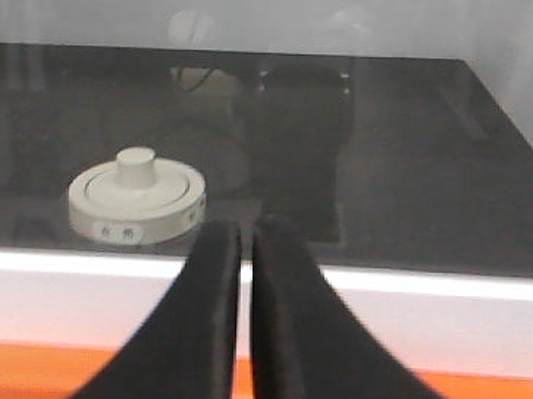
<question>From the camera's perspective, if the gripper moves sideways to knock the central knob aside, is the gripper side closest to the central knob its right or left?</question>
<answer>left</answer>
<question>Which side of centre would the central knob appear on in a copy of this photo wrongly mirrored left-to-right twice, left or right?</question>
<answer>left</answer>
